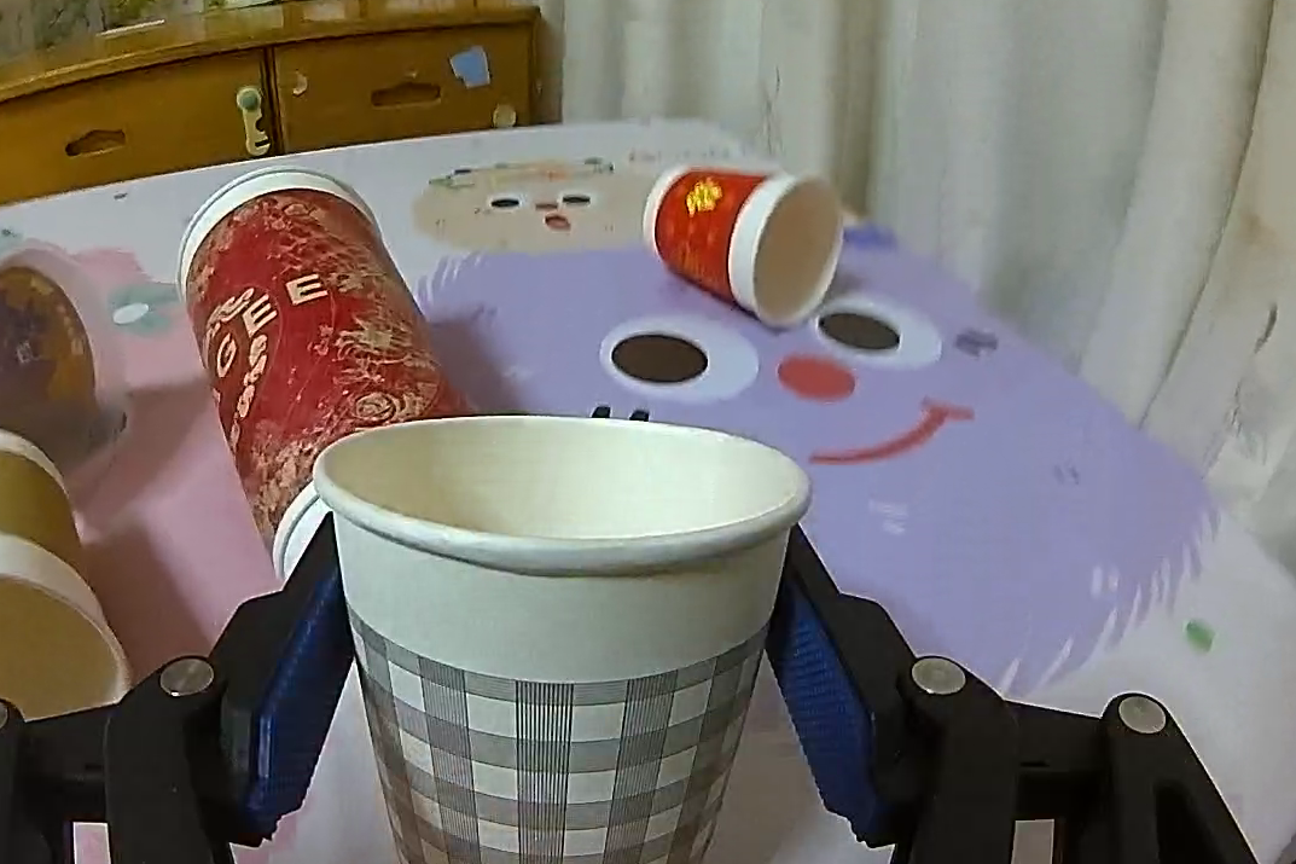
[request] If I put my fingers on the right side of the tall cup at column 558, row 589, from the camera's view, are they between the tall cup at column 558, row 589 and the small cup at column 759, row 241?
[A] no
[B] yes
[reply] B
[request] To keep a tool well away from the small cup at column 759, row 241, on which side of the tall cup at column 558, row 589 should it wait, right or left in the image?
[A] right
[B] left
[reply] B
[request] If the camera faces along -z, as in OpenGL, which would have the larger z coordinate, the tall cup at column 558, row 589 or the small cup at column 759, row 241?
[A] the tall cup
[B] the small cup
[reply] A
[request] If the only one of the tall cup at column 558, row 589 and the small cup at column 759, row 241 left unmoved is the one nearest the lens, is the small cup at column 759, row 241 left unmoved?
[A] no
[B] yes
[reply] A
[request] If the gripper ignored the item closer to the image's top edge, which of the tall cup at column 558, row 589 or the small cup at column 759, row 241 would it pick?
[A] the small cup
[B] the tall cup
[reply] B
